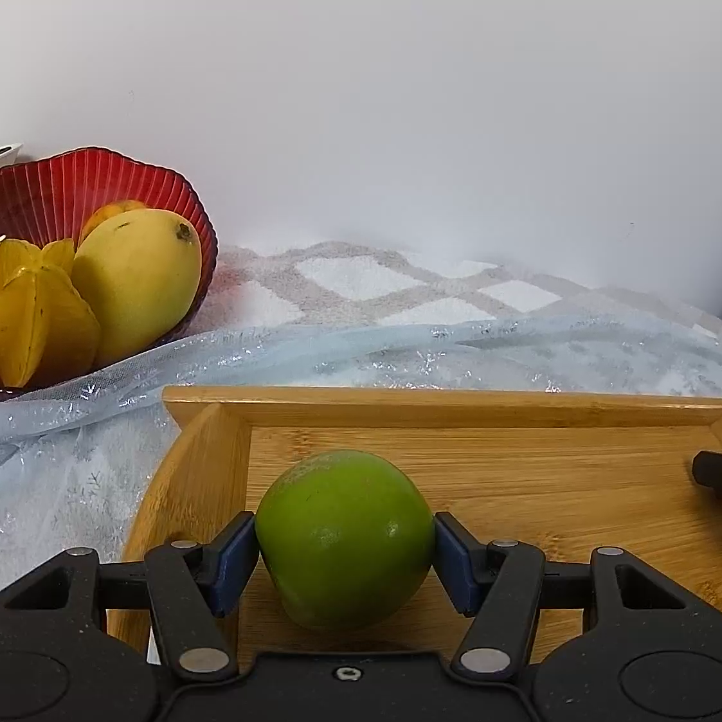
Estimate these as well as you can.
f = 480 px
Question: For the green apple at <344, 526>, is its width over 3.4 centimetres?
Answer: Yes.

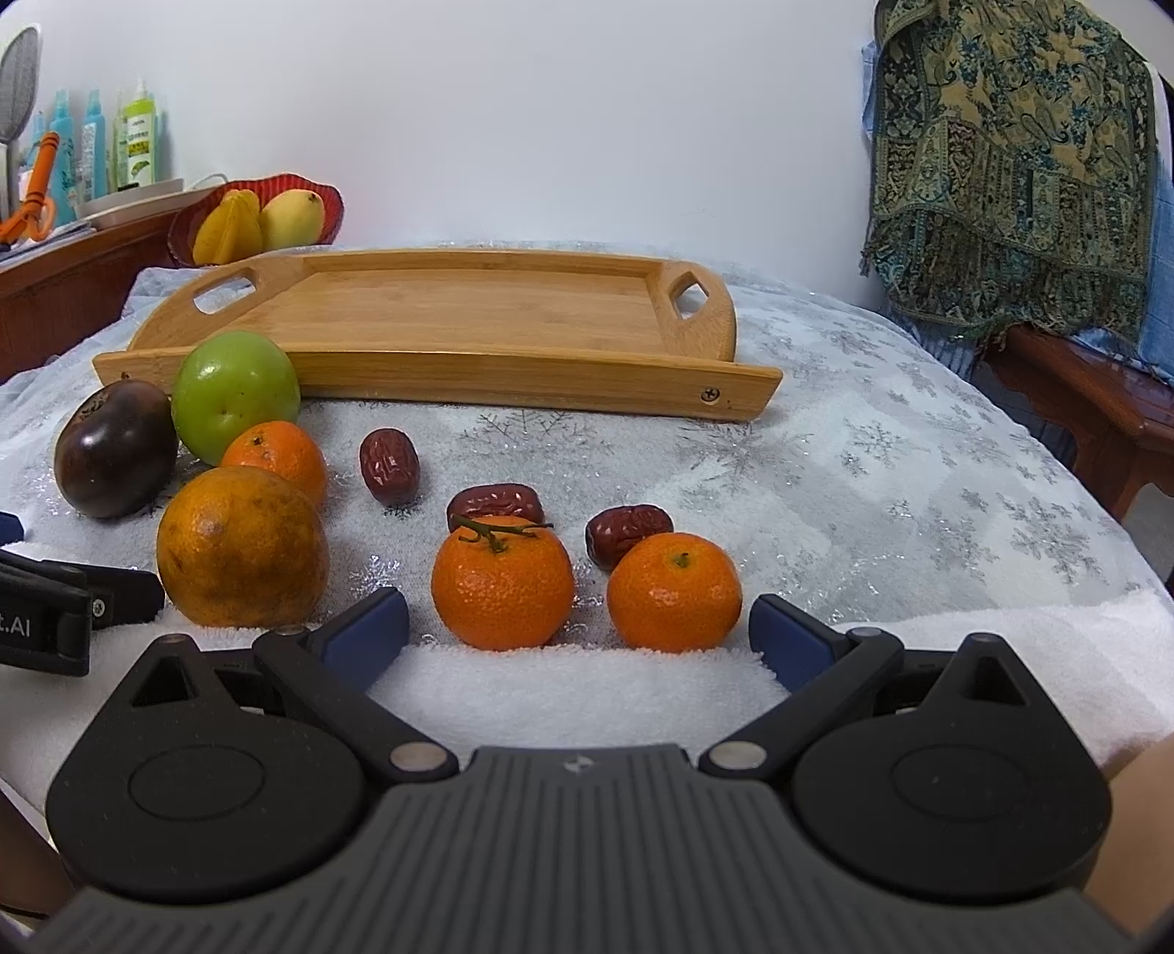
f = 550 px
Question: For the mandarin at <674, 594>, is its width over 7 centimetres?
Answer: No.

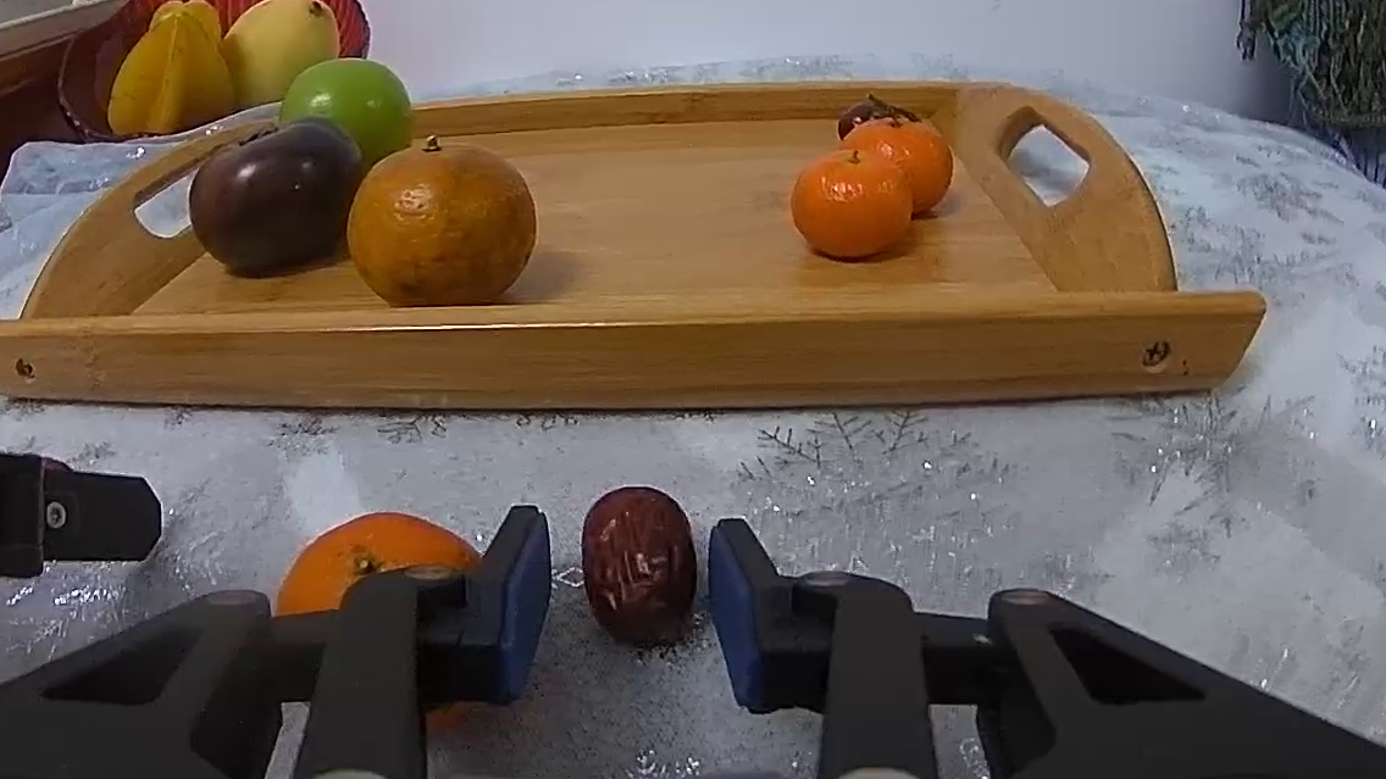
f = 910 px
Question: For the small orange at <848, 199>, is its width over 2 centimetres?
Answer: Yes.

